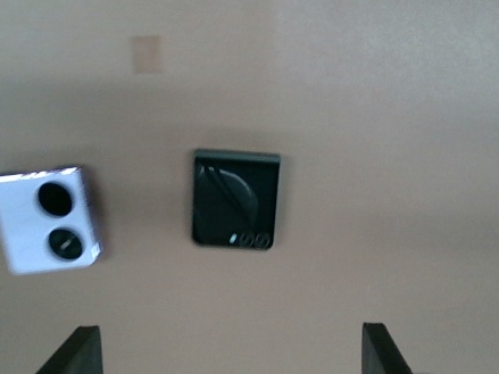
Between the flip phone at (236, 199) and the lavender phone at (46, 218), which would min() with key set to pixel x return, the flip phone at (236, 199) or the lavender phone at (46, 218)?
The lavender phone

From the middle of the image, which direction, right or left, should a sideways sweep go so that it meets the lavender phone at (46, 218) on its way to the border?
Left

